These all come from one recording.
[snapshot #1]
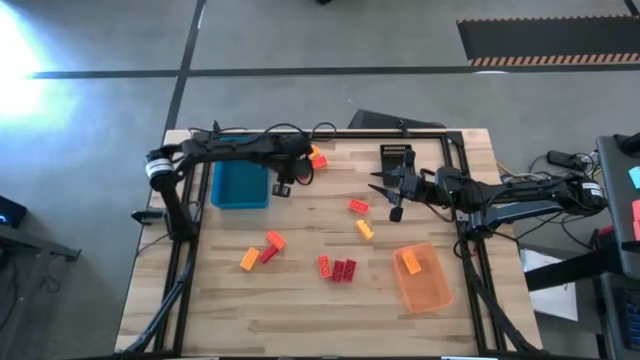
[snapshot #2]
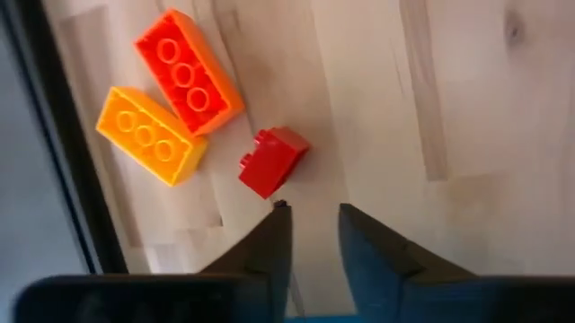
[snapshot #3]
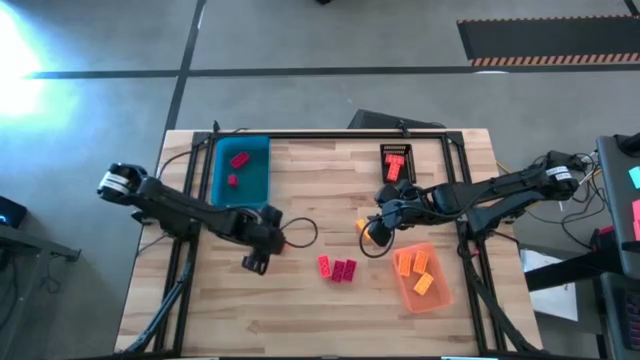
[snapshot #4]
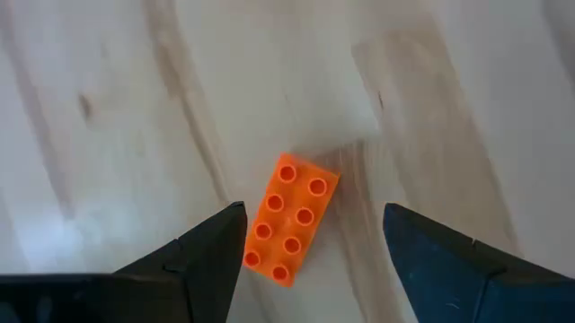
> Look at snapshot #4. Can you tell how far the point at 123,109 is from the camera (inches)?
7.3 inches
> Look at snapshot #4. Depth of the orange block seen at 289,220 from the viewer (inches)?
5.7 inches
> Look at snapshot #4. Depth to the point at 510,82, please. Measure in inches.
5.5 inches
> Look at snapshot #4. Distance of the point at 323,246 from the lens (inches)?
6.4 inches
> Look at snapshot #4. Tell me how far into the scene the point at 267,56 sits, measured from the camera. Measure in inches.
6.4 inches
